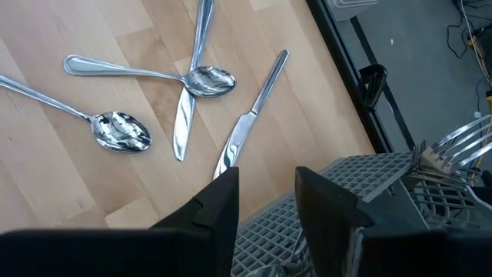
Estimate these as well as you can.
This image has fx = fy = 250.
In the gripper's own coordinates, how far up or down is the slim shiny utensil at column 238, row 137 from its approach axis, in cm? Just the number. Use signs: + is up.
-5.7

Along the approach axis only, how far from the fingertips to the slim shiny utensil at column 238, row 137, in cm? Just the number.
20.2

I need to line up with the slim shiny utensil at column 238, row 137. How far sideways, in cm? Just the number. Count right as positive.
-1.9

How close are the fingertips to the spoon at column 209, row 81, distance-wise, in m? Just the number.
0.204

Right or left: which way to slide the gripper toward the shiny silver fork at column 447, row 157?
right

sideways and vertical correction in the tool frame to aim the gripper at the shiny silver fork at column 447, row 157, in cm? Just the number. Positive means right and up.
[16.8, -3.8]

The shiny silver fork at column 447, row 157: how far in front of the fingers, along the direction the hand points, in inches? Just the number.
4.1

